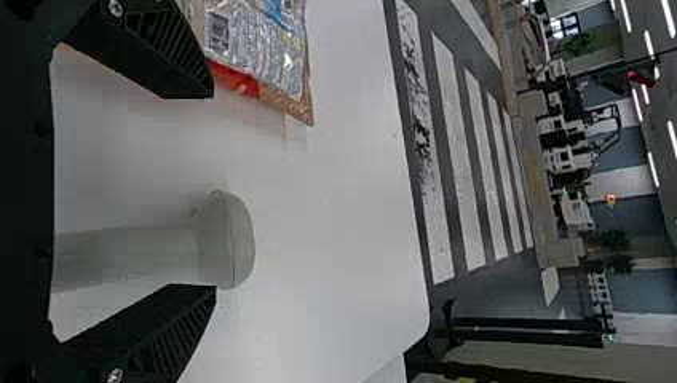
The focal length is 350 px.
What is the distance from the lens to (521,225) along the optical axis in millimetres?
5081

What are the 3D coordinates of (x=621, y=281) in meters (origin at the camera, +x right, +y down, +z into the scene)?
(9.068, 2.996, 11.212)

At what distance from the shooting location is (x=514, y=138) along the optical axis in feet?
19.774

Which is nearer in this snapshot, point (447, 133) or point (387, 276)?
point (387, 276)

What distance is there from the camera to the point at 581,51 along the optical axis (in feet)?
39.751

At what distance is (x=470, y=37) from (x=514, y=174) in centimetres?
221.1

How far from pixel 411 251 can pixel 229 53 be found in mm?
397

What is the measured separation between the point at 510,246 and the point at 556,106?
5.265 metres

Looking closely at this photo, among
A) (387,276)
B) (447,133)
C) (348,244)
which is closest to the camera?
(348,244)

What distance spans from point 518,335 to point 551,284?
544.6 cm

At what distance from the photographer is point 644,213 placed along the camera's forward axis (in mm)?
11108

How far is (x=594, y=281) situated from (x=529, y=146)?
8.159 meters

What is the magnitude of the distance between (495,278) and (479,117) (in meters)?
1.921

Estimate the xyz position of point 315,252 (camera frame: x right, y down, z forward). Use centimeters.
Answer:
(-3.1, 6.8, 37.5)

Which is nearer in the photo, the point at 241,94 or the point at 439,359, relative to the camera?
the point at 241,94

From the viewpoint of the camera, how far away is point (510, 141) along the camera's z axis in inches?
219.13

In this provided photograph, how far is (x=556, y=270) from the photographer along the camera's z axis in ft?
23.914

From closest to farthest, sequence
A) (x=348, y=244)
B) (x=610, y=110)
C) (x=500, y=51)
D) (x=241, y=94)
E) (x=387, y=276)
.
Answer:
(x=241, y=94) < (x=348, y=244) < (x=387, y=276) < (x=500, y=51) < (x=610, y=110)

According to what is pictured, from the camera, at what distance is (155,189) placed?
253 mm

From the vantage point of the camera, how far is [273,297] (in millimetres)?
322

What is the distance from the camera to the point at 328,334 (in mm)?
370

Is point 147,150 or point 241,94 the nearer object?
point 147,150

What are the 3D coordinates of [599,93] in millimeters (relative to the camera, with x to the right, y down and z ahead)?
(8306, -3147, 11168)
